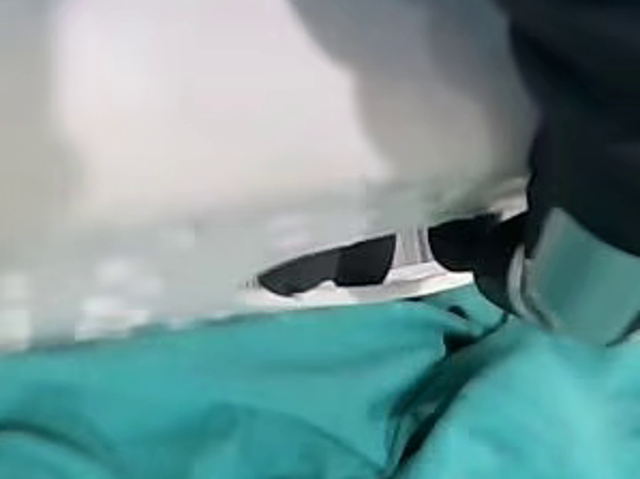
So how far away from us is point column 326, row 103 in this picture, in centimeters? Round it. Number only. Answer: 6
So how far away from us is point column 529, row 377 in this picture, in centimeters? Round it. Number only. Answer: 15
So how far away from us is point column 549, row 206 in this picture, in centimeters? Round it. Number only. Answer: 7
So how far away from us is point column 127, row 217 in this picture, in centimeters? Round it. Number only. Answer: 6
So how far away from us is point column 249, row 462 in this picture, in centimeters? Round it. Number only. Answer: 13
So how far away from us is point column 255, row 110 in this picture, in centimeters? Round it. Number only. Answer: 6
